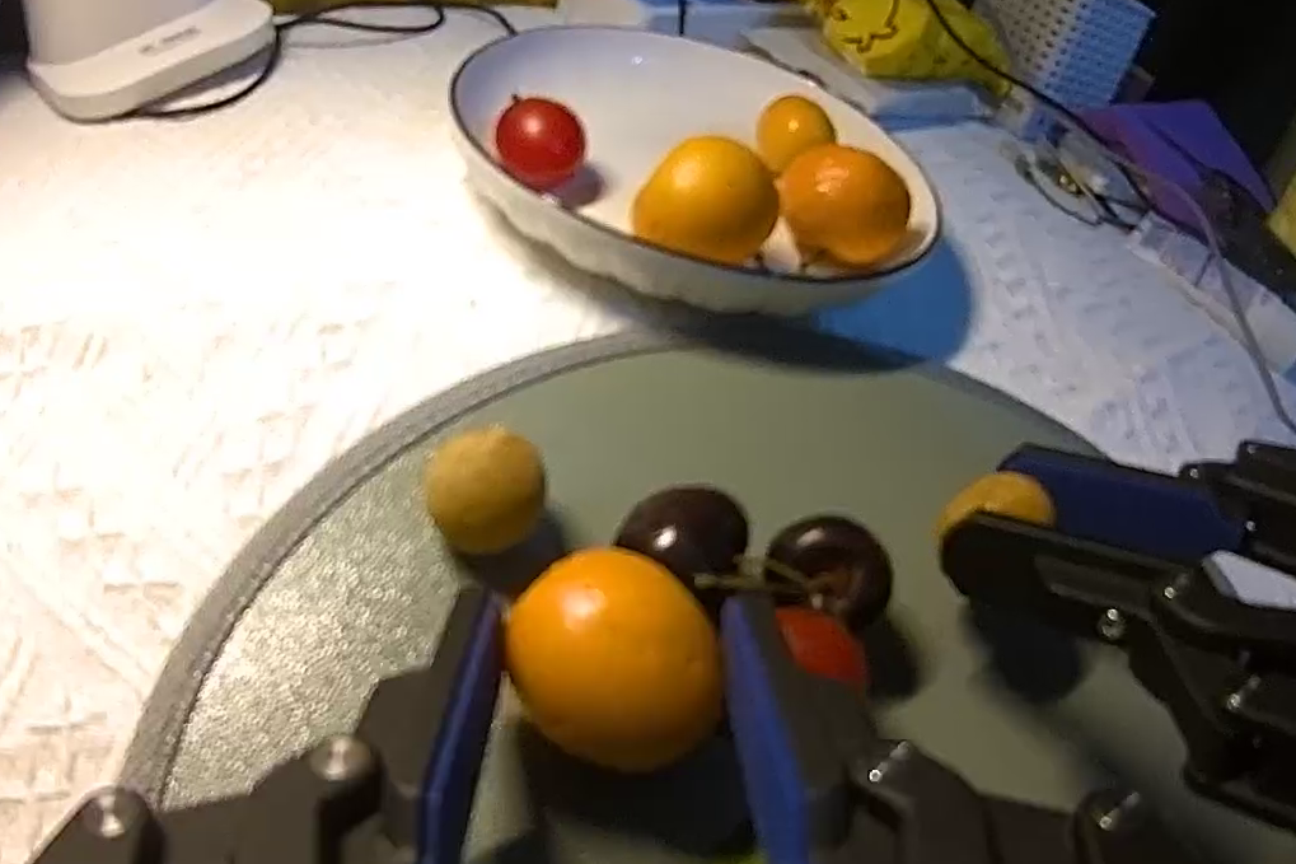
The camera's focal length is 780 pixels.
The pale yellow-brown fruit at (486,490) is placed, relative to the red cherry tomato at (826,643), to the left in this shot.
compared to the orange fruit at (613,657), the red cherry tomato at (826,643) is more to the right in this shot.
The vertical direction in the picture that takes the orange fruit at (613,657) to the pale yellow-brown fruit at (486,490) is up.
